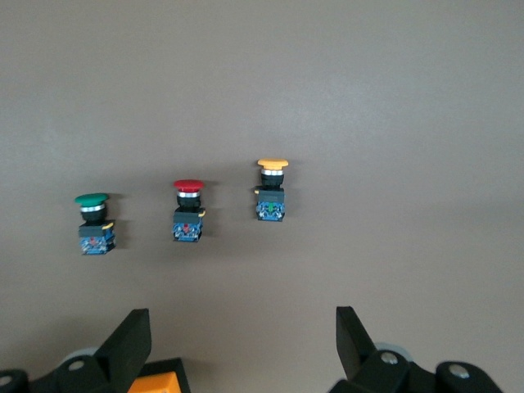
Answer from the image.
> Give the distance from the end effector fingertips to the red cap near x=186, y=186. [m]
0.263
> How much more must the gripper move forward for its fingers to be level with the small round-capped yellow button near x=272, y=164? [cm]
24.1
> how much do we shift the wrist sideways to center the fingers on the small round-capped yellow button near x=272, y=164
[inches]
0.9 to the right
